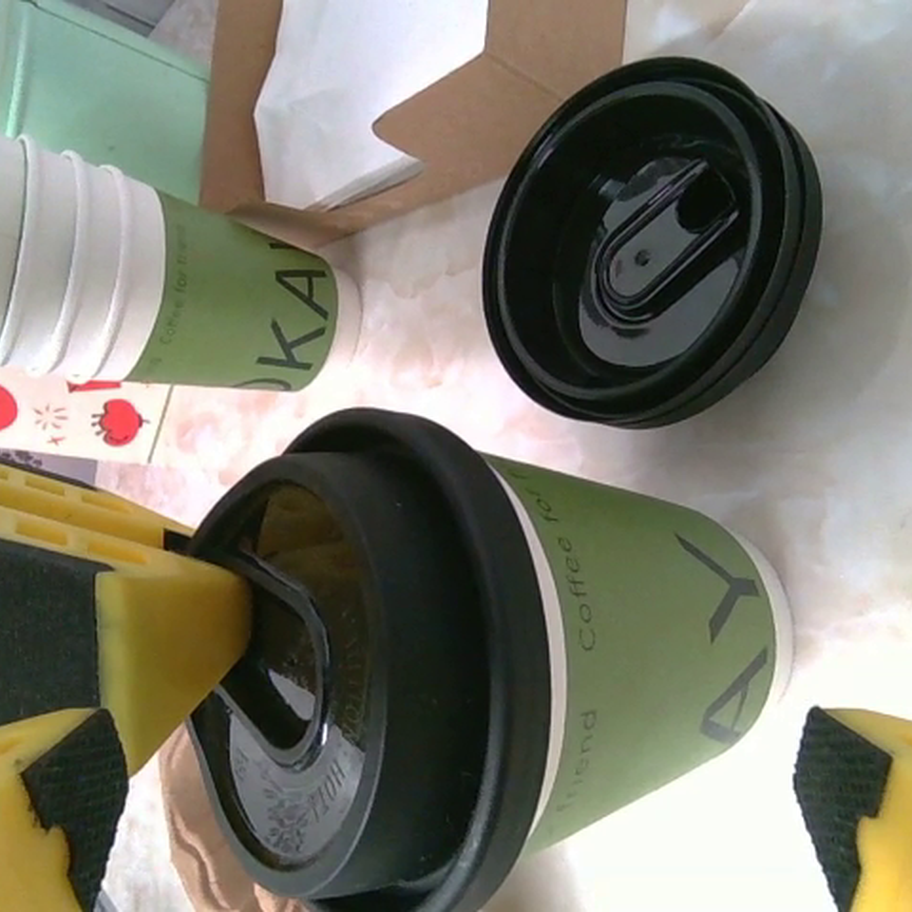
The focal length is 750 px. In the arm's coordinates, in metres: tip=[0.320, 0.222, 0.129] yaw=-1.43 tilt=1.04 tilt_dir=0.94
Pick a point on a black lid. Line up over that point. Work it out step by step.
Black lid: at (420, 665)
Where the gripper would land: (528, 736)
Offset right in the image ≈ -0.009 m
Offset up in the image ≈ 0.009 m
Image right, in the arm's axes = (cos(yaw), sin(yaw)) = (cos(-1.43), sin(-1.43)) = (0.140, -0.990)
Image up, in the arm's axes = (-sin(yaw), cos(yaw)) = (0.990, 0.140)
Move = offset right * image right + offset up * image up = -0.009 * (0.140, -0.990) + 0.009 * (0.990, 0.140) = (0.008, 0.010) m
Target = tip + move = (0.320, 0.222) + (0.008, 0.010) = (0.328, 0.232) m
Distance to move = sqrt(0.008^2 + 0.010^2) = 0.013 m
Lined up to begin with (within 0.02 m)? 0.013 < 0.02, so yes
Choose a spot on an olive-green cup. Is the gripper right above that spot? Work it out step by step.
Olive-green cup: at (648, 646)
Where the gripper would land: (528, 736)
Offset right in the image ≈ -0.007 m (measured in the arm's xy plane; from this camera angle, the point appears right of the landing spot)
Offset up in the image ≈ 0.010 m
Image right, in the arm's axes = (cos(yaw), sin(yaw)) = (cos(-1.43), sin(-1.43)) = (0.140, -0.990)
Image up, in the arm's axes = (-sin(yaw), cos(yaw)) = (0.990, 0.140)
Move = offset right * image right + offset up * image up = -0.007 * (0.140, -0.990) + 0.010 * (0.990, 0.140) = (0.009, 0.008) m
Target = tip + move = (0.320, 0.222) + (0.009, 0.008) = (0.329, 0.230) m
Distance to move = sqrt(0.009^2 + 0.008^2) = 0.012 m
Lined up (within 0.02 m)? 0.012 < 0.02, so yes
